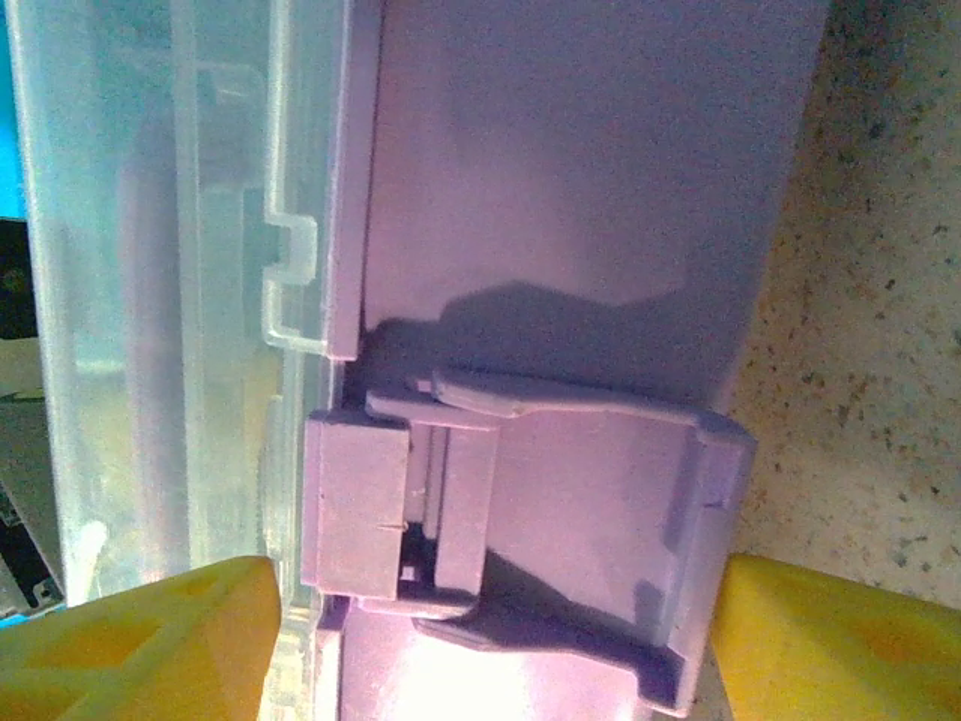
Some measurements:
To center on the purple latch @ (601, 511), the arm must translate right.
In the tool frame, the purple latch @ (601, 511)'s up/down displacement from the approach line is 14 millimeters up.
